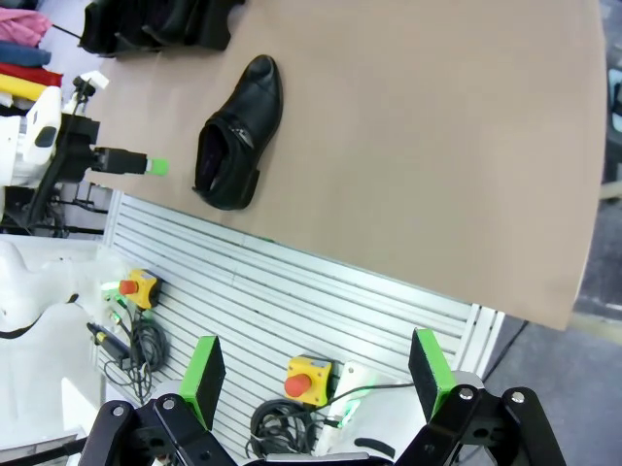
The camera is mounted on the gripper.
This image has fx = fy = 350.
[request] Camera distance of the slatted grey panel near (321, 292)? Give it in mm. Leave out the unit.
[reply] 663
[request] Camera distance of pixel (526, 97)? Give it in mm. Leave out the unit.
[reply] 400
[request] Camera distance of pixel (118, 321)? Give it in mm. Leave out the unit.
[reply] 831
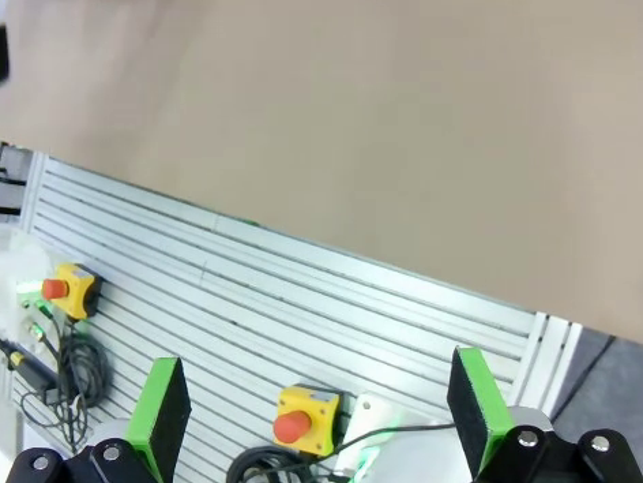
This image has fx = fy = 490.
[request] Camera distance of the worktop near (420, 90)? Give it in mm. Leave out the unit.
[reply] 480
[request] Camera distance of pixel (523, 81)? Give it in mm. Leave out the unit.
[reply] 438
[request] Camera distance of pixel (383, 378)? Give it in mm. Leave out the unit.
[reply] 632
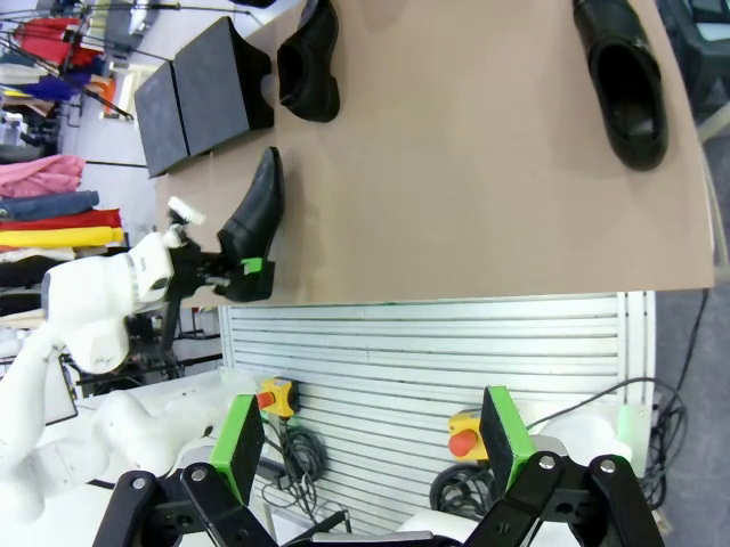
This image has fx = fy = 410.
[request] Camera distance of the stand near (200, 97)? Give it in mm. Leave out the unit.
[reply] 745
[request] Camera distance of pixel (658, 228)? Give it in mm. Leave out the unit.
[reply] 387
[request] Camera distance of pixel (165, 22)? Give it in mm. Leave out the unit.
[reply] 2832
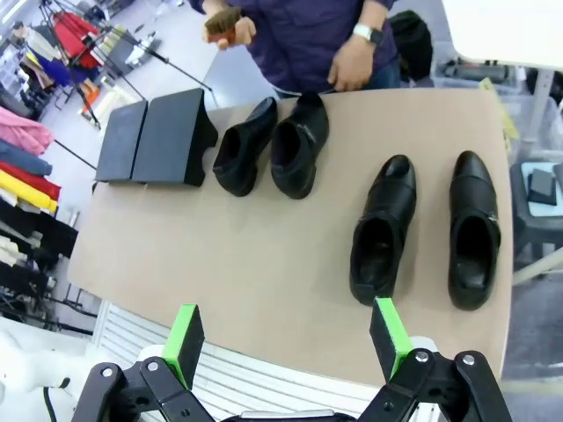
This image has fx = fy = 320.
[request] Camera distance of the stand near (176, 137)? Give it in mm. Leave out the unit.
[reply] 748
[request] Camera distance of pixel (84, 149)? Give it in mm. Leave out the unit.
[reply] 3282
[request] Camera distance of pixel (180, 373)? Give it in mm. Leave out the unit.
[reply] 99
